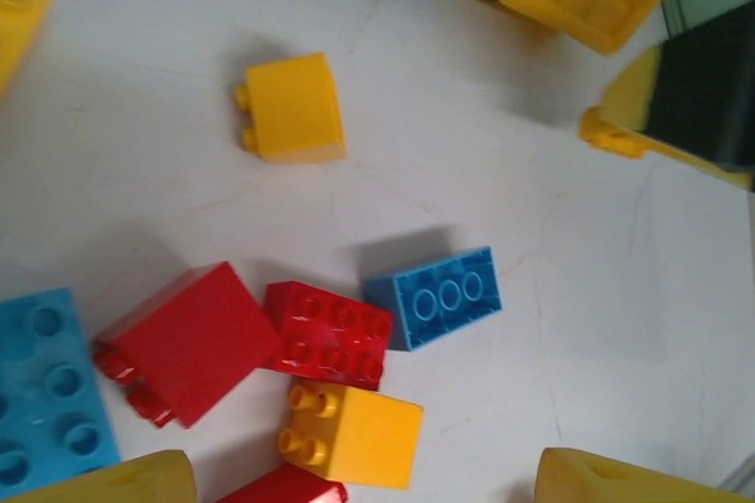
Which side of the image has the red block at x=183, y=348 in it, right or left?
left
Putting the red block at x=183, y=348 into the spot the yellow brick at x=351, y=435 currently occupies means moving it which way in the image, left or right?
right
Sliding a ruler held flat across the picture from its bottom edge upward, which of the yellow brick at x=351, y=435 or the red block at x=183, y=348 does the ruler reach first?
the yellow brick
